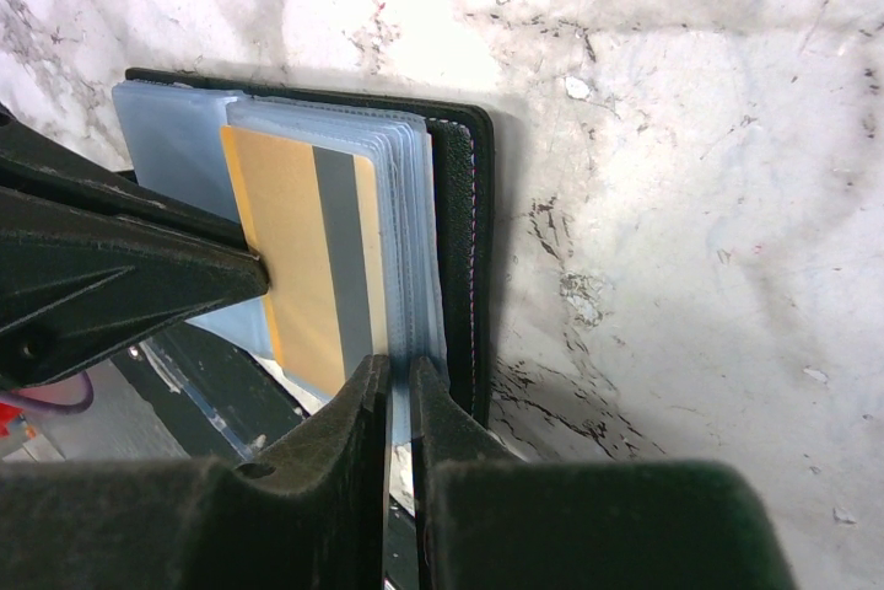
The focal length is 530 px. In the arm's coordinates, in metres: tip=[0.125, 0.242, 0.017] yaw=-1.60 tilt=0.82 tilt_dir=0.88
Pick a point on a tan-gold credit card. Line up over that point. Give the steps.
Tan-gold credit card: pixel (303, 184)
Going straight down, the gripper lands at: (420, 354)
Offset right in the image: about -0.022 m
Offset up in the image: about 0.049 m
Image right, in the arm's axes = (cos(yaw), sin(yaw)) = (cos(-1.60), sin(-1.60)) = (-0.029, -1.000)
Image up, in the arm's axes = (-sin(yaw), cos(yaw)) = (1.000, -0.029)
Move = offset right * image right + offset up * image up = -0.022 * (-0.029, -1.000) + 0.049 * (1.000, -0.029) = (0.050, 0.021) m
Target = tip + move = (0.125, 0.242) + (0.050, 0.021) = (0.175, 0.263) m
Distance to move = sqrt(0.050^2 + 0.021^2) = 0.054 m
Lined up already (within 0.02 m)? 0.054 >= 0.02, so no
